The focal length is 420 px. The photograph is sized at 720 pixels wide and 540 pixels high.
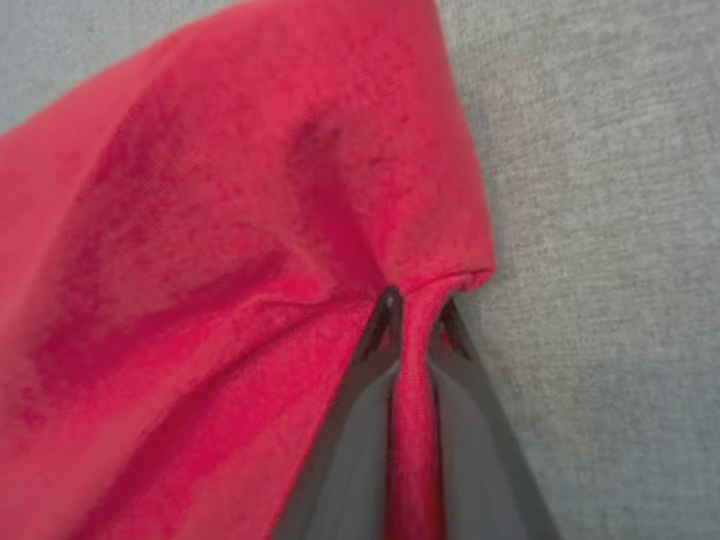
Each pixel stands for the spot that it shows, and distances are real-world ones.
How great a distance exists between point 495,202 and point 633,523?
0.077m

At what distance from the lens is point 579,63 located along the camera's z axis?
0.092 meters

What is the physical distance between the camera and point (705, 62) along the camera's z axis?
3.17 inches

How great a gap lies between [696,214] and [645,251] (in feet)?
0.040

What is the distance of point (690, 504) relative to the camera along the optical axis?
81 mm

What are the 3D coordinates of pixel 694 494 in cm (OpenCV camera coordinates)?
(6.9, 4.7, 8.0)

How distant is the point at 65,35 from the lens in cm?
18.8

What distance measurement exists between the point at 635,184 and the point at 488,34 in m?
0.052

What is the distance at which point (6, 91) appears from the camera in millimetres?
206

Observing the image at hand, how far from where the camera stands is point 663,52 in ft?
0.276

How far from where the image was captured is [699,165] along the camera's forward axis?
0.080 m

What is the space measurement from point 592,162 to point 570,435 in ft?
0.201

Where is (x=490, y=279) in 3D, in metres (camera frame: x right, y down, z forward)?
(0.030, 0.002, 0.097)

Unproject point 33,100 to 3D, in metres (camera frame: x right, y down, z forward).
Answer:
(-0.143, -0.075, 0.191)

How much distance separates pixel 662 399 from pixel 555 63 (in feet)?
0.257

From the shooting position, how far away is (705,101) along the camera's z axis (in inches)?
3.16

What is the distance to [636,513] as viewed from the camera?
0.085 metres

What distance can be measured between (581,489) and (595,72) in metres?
0.094
